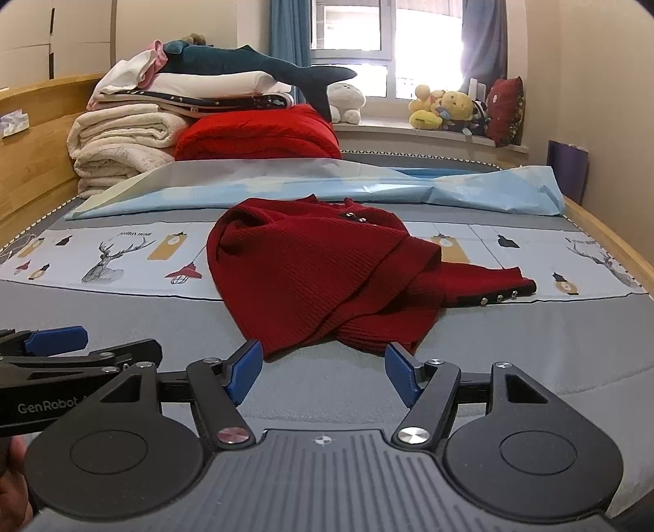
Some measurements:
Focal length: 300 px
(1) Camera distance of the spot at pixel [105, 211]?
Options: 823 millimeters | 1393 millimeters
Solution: 823 millimeters
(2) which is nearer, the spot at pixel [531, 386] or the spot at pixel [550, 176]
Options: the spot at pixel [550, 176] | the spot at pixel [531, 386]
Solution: the spot at pixel [531, 386]
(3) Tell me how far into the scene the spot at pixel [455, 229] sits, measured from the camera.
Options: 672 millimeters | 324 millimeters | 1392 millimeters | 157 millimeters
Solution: 672 millimeters
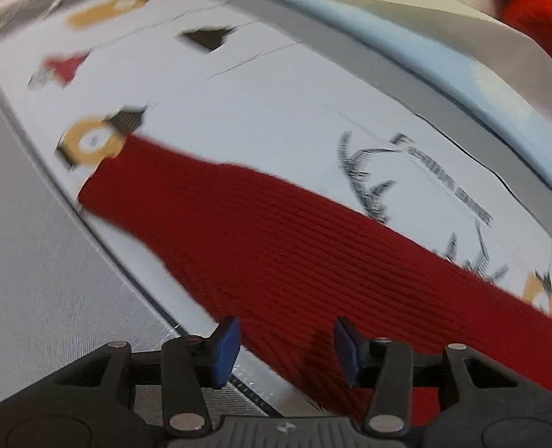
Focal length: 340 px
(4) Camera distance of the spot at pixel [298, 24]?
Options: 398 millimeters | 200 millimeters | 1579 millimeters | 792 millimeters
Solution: 398 millimeters
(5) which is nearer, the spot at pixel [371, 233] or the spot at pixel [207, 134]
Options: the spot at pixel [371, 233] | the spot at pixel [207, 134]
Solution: the spot at pixel [371, 233]
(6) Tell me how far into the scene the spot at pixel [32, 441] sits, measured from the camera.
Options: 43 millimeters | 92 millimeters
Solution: 43 millimeters
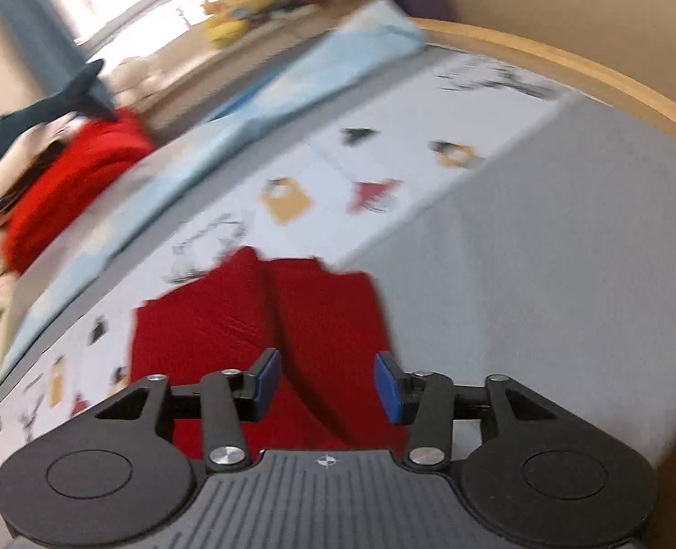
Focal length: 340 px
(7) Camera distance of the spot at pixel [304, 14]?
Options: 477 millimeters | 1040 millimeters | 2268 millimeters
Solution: 1040 millimeters
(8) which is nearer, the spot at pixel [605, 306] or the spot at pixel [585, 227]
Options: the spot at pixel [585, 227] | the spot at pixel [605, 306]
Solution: the spot at pixel [605, 306]
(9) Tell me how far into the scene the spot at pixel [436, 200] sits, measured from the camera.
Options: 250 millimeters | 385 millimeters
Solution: 385 millimeters
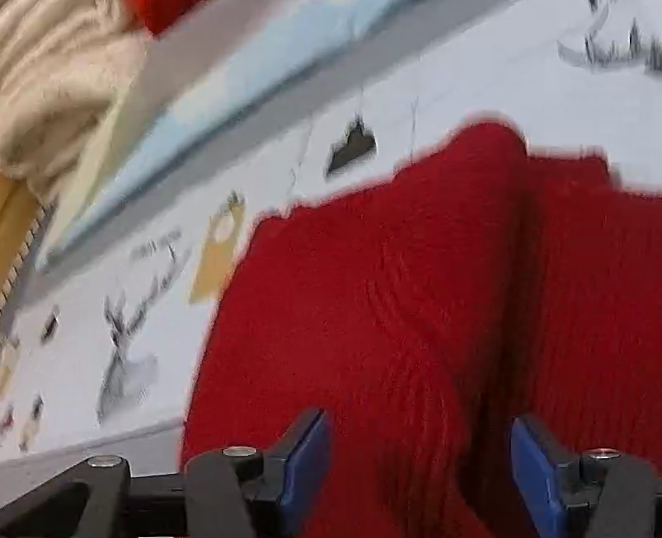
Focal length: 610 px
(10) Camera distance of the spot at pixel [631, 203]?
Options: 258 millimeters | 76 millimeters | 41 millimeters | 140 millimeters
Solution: 258 millimeters
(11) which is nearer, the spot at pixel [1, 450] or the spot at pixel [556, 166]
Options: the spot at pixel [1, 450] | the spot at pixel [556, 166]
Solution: the spot at pixel [556, 166]
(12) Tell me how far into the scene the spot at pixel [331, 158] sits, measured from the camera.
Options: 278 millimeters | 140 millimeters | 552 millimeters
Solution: 552 millimeters
